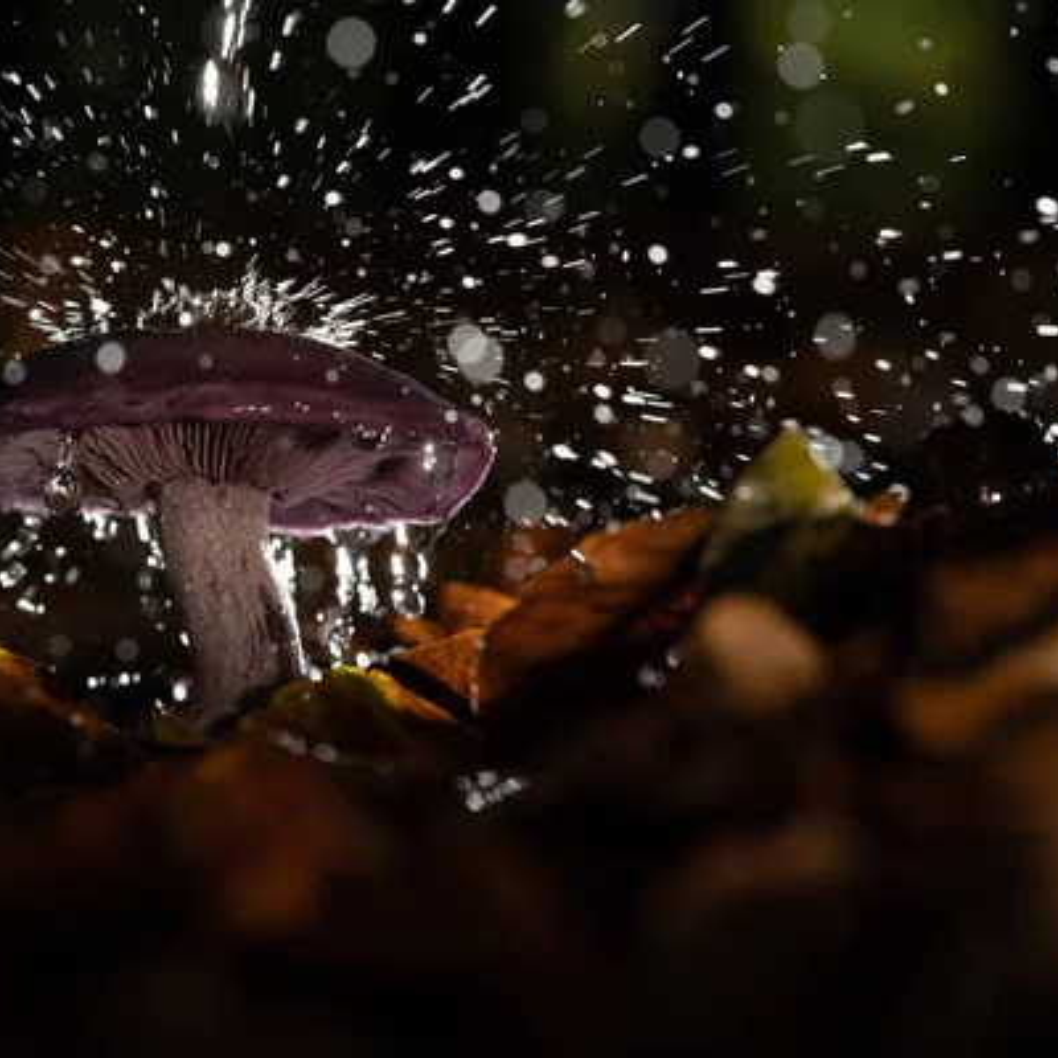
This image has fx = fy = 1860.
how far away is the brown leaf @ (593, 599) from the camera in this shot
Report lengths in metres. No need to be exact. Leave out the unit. 0.27
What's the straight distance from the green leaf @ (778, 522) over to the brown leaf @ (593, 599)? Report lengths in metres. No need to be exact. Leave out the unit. 0.03
